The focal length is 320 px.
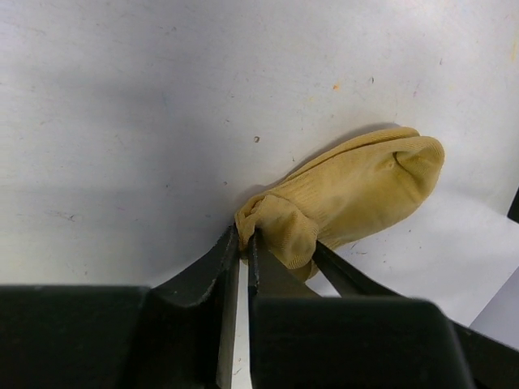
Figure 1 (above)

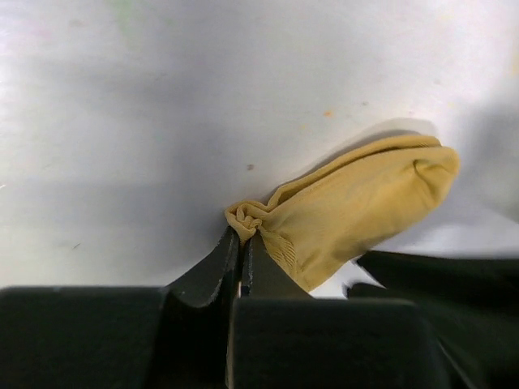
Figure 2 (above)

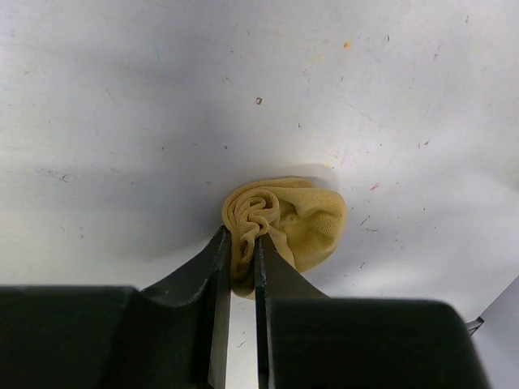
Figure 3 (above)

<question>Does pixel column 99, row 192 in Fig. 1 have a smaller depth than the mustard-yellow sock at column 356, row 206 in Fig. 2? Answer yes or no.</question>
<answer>yes</answer>
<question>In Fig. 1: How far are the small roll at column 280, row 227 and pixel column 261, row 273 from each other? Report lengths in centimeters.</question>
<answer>5.8 cm</answer>
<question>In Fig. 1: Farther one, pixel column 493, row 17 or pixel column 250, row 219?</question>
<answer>pixel column 493, row 17</answer>
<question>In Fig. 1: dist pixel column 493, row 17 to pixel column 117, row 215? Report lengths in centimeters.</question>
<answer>21.4 cm</answer>
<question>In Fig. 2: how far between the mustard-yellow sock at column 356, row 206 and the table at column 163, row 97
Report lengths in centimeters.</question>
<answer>11.6 cm</answer>
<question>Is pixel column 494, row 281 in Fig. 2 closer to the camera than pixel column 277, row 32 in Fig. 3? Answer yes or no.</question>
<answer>no</answer>
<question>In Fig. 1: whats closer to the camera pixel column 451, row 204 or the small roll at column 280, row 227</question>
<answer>the small roll at column 280, row 227</answer>
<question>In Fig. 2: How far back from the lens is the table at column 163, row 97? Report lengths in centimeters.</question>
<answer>10.8 cm</answer>
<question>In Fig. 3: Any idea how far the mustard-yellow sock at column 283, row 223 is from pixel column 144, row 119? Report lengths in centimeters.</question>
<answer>8.2 cm</answer>
